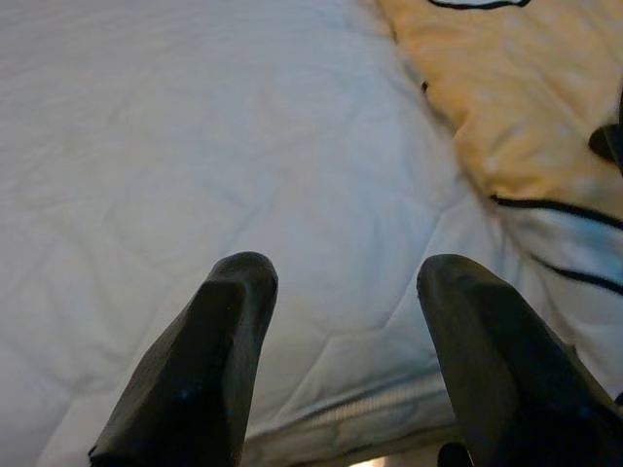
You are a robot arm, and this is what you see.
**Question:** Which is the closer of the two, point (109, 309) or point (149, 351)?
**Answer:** point (149, 351)

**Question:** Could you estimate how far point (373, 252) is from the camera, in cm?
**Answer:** 29.3

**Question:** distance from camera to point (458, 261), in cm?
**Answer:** 9.7

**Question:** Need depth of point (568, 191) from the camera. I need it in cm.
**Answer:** 24.7

